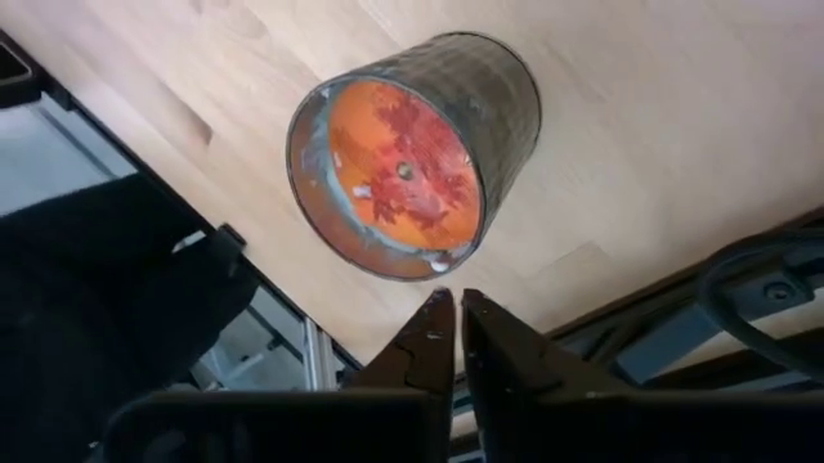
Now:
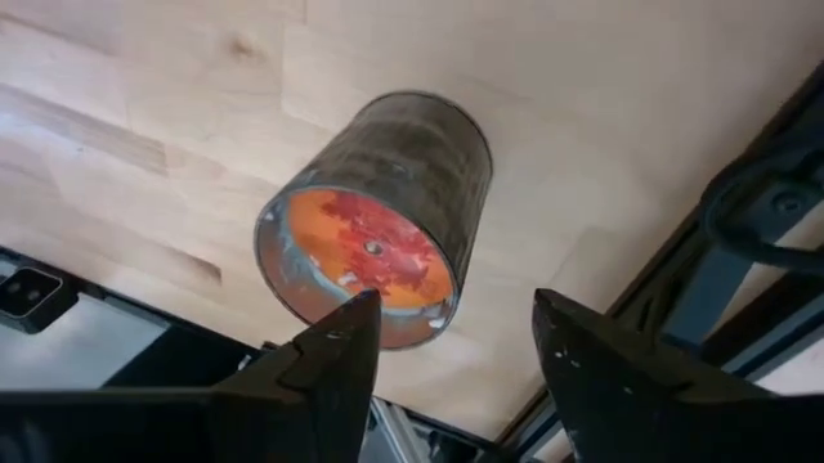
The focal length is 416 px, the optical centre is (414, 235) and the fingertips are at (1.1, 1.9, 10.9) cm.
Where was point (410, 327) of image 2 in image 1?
[399, 261]
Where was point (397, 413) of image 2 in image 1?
[324, 342]
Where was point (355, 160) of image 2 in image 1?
[438, 76]
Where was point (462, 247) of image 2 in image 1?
[494, 208]
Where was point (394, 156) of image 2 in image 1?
[473, 92]
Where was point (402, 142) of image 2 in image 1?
[483, 82]
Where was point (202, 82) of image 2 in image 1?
out of view
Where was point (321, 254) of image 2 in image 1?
[347, 155]
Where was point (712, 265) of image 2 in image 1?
[685, 320]
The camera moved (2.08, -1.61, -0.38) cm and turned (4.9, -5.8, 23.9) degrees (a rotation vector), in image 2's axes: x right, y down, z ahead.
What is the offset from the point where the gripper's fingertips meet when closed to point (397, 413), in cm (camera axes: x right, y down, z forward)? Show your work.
In image 1: (324, 342)
Lens distortion: small
Without the rotation = (324, 342) rotated by (-4.9, 5.8, -23.9) degrees = (423, 398)
Disparity in x = 423 − 397 = 26 px
Pixels from centre = 423 − 414 = 9 px
Depth = (focal length × move right − pixels from centre × move ahead) ÷ disparity = (416 × 2.08 − 9 × (-0.38)) ÷ 26 = (865.28 − (-3.42)) ÷ 26 = 868.7 ÷ 26 = 33.4 cm
Right of the camera = (x − centre x) × depth ÷ focal length = (397 − 414) × 33.4 ÷ 416 = -1.4 cm
Down from the camera = (y − centre y) × depth ÷ focal length = (413 − 235) × 33.4 ÷ 416 = 14.3 cm
Offset = (right, down, depth) − fingertips = (-1.4, 14.3, 33.4) − (1.1, 1.9, 10.9) = (-2.5, 12.4, 22.5) cm
Between the fingers? no
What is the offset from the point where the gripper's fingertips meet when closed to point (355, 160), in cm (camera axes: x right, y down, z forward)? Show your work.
In image 1: (438, 76)
Lens distortion: small
Without the rotation = (438, 76) rotated by (-4.9, 5.8, -23.9) degrees = (420, 109)
Disparity in x = 420 − 355 = 65 px
Pixels from centre = 420 − 414 = 6 px
Depth = (focal length × move right − pixels from centre × move ahead) ÷ disparity = (416 × 2.08 − 6 × (-0.38)) ÷ 65 = (865.28 − (-2.28)) ÷ 65 = 867.56 ÷ 65 = 13.3 cm
Right of the camera = (x − centre x) × depth ÷ focal length = (355 − 414) × 13.3 ÷ 416 = -1.9 cm
Down from the camera = (y − centre y) × depth ÷ focal length = (160 − 235) × 13.3 ÷ 416 = -2.4 cm
Offset = (right, down, depth) − fingertips = (-1.9, -2.4, 13.3) − (1.1, 1.9, 10.9) = (-3.0, -4.3, 2.4) cm
Between the fingers? no
